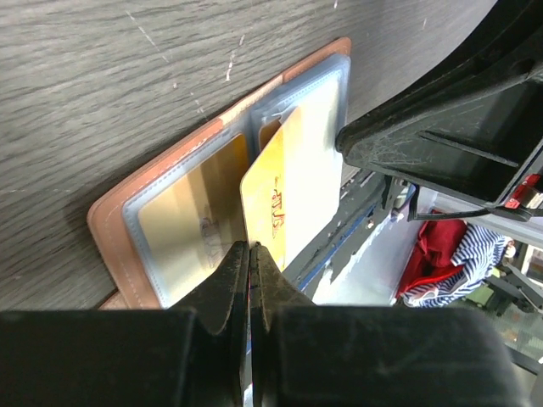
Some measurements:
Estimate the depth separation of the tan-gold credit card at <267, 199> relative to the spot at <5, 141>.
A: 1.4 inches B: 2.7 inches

B: 2.7 inches

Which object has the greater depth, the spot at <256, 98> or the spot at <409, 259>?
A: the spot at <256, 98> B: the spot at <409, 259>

B: the spot at <409, 259>

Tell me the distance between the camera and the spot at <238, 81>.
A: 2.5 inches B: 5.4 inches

B: 5.4 inches

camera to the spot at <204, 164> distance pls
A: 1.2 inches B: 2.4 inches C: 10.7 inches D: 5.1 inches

D: 5.1 inches

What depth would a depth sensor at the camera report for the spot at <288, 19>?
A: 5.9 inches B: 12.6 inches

A: 5.9 inches

